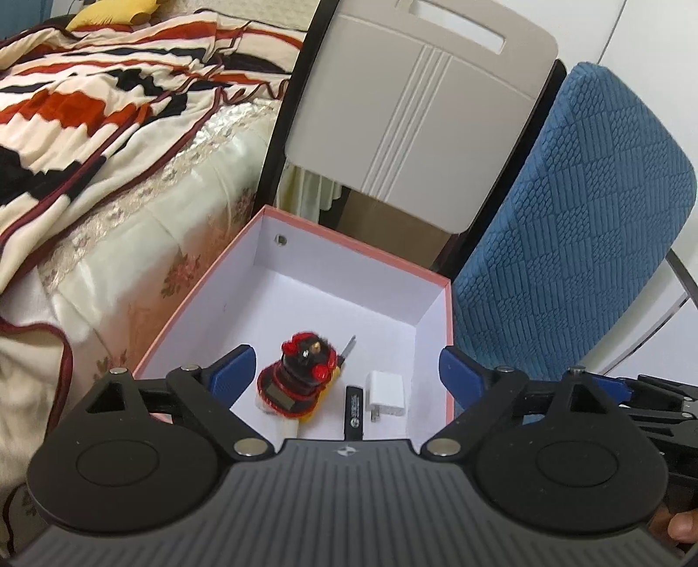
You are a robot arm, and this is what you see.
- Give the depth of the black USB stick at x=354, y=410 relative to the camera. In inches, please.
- approx. 15.9 inches
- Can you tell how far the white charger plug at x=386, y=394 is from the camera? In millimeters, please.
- approx. 419 millimeters
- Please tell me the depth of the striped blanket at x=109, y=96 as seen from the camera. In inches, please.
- approx. 15.5 inches
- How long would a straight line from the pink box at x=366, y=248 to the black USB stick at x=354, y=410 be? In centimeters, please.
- approx. 22.9 centimeters
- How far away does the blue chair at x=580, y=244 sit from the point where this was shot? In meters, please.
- approx. 0.413 meters
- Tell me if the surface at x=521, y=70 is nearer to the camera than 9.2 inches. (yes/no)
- no
